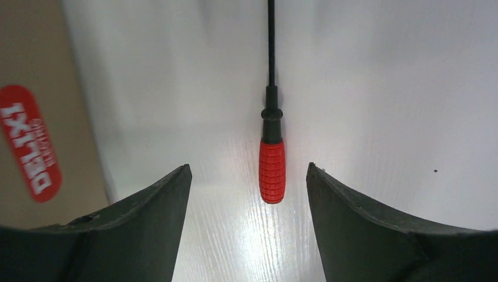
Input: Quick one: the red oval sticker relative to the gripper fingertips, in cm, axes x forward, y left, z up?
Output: (-0.1, 13.3, 2.7)
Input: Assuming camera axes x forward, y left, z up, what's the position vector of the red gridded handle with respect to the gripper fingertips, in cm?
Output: (4.4, -1.8, 0.9)
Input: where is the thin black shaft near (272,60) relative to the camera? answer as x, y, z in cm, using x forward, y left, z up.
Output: (17.7, -1.5, 5.7)
